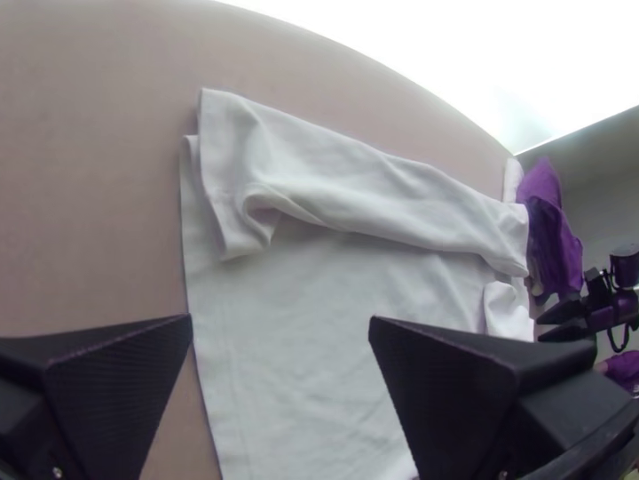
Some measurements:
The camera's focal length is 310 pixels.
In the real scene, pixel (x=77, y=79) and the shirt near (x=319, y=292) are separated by 273 mm, point to point.
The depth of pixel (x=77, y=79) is 163 mm.
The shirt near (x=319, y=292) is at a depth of 249 mm.
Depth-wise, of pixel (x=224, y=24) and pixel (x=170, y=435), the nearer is pixel (x=170, y=435).
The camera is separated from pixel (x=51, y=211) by 142 mm.
